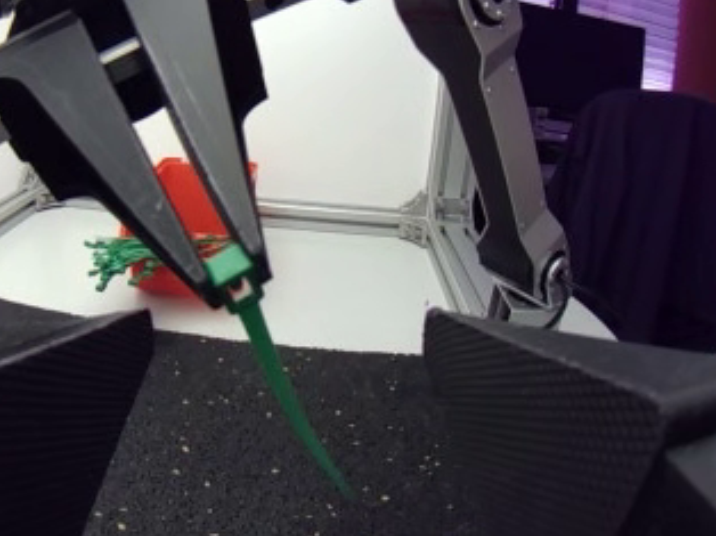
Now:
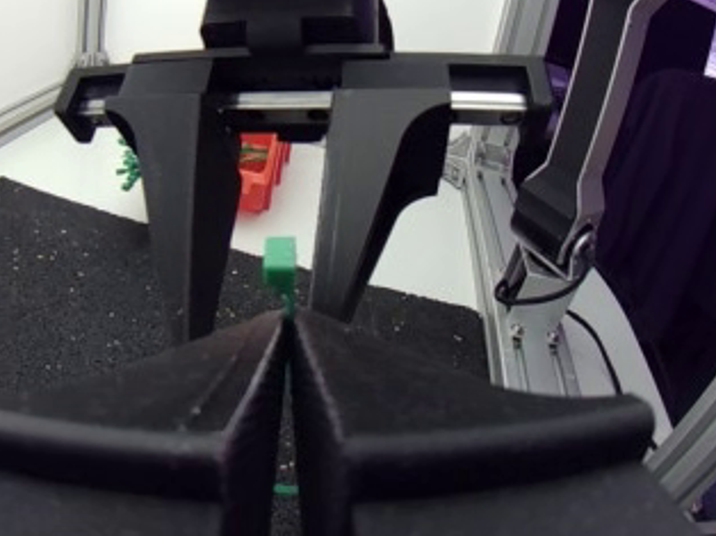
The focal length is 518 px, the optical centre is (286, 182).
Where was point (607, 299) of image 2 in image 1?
[592, 323]
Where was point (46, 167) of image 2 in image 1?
[15, 277]
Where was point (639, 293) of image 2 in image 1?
[620, 309]
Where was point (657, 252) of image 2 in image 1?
[628, 268]
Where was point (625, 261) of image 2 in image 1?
[601, 280]
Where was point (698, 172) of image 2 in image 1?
[654, 182]
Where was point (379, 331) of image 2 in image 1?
[374, 393]
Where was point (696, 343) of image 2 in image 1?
[684, 345]
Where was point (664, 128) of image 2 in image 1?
[613, 149]
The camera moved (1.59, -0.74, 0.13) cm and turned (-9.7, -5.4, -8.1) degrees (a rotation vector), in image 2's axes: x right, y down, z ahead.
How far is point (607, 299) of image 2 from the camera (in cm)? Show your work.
Same point in image 1: (592, 323)
Lens distortion: too large to triangulate
Depth ≈ 56.4 cm
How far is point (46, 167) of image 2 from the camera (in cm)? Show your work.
Same point in image 1: (15, 277)
Lens distortion: too large to triangulate
Depth ≈ 65.5 cm
